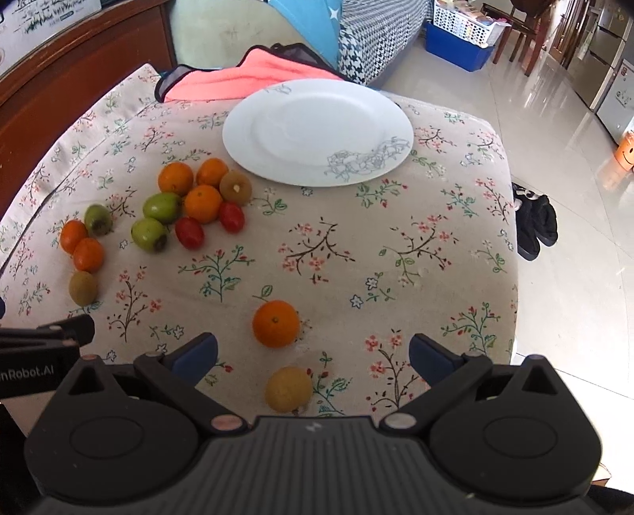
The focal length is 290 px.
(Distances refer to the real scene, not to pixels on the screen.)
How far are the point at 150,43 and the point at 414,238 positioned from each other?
53.1 cm

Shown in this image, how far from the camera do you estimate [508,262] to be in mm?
233

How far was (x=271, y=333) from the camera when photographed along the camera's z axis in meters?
0.174

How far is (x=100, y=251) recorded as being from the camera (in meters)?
0.206

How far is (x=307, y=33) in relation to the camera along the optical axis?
33.5 cm

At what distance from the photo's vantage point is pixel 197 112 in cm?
33.1

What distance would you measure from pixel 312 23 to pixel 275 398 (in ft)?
1.506

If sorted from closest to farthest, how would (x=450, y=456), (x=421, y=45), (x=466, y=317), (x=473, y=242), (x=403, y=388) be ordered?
(x=450, y=456)
(x=403, y=388)
(x=466, y=317)
(x=473, y=242)
(x=421, y=45)

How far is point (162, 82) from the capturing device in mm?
354

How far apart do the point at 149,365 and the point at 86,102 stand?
451 mm

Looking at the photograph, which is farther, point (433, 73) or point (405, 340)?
point (433, 73)

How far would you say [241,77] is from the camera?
0.336 m

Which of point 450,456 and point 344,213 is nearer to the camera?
point 450,456

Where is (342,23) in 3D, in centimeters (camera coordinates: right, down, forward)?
(5.8, -46.6, 42.3)

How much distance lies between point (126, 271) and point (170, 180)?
0.088m

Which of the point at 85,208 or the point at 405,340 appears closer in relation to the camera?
the point at 405,340

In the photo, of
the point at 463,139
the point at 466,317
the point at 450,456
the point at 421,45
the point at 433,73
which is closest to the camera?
the point at 450,456

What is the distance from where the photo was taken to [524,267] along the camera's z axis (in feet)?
2.013

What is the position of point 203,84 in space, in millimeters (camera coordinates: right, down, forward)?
(-151, -254, 333)

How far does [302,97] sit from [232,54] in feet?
0.704

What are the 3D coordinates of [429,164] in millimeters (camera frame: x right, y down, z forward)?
(125, -109, 286)

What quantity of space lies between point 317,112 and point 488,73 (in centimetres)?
177.5

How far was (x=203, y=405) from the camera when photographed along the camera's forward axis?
6.1cm
